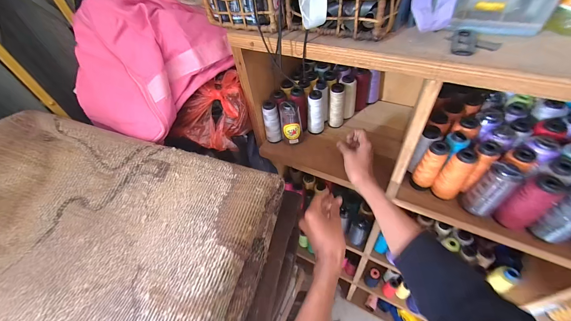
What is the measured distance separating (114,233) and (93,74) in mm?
319

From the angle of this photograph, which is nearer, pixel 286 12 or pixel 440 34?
pixel 440 34

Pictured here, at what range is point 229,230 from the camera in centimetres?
33.9

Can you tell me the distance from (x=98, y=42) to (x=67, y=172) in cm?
24.1

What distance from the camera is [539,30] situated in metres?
0.292

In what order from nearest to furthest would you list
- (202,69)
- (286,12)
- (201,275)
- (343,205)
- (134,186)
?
1. (201,275)
2. (286,12)
3. (134,186)
4. (202,69)
5. (343,205)

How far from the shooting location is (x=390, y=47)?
1.025 ft

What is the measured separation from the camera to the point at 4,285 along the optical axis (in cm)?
32.7

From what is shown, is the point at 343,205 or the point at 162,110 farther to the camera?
the point at 343,205

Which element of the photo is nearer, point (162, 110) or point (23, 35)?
point (162, 110)

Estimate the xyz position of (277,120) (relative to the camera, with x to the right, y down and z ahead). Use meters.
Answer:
(-0.019, -0.096, 0.582)

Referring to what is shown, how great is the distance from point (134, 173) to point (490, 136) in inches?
25.09

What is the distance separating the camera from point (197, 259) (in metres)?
0.323

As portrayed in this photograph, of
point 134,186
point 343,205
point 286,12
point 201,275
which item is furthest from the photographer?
point 343,205

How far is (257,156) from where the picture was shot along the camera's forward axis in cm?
64.8

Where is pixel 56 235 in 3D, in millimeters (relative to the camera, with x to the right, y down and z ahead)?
(-358, 118, 378)

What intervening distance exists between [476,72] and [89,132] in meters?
0.613

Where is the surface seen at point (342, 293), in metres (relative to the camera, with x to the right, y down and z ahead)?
(0.283, 0.667, 1.206)

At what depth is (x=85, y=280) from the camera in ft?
1.099

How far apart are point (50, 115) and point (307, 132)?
54.8 cm

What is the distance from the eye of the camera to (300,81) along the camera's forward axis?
61.5 cm

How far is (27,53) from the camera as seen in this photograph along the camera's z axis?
54.0 centimetres

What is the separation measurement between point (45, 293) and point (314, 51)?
0.497 m
